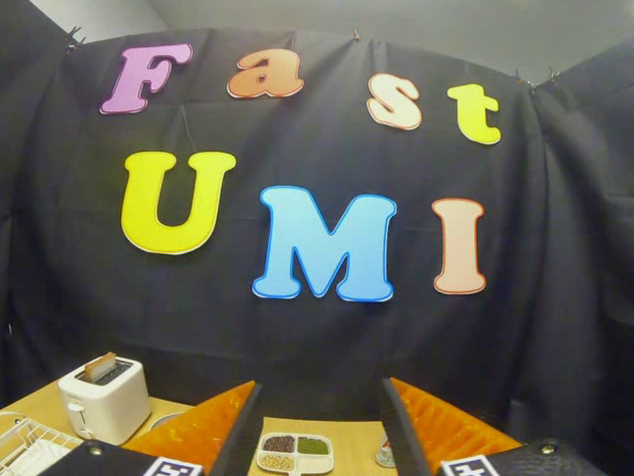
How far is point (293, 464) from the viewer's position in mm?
486

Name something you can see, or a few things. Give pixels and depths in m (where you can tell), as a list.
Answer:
- white wire dish rack (13, 449)
- white boxy toaster (105, 399): 0.428 m

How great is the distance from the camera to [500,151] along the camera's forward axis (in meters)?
0.90

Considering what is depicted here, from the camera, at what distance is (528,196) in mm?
866

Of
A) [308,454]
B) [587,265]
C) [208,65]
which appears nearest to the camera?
[308,454]

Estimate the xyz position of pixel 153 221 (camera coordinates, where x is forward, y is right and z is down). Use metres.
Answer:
(0.763, -0.414, -0.053)

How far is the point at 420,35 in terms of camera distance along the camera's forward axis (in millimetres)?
948

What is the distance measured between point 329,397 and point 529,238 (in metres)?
0.77

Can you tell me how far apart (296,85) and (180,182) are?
1.485ft

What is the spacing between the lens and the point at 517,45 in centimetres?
94.5

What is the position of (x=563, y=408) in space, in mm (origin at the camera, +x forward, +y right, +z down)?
(585, 672, 522)

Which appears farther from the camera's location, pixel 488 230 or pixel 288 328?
pixel 488 230

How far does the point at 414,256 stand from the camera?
82.4 cm

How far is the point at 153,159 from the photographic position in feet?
2.57

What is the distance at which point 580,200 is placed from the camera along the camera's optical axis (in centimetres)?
73.1

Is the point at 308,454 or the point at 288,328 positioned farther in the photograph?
the point at 288,328

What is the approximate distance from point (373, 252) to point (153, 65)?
963 millimetres

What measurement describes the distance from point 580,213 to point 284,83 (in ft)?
3.16
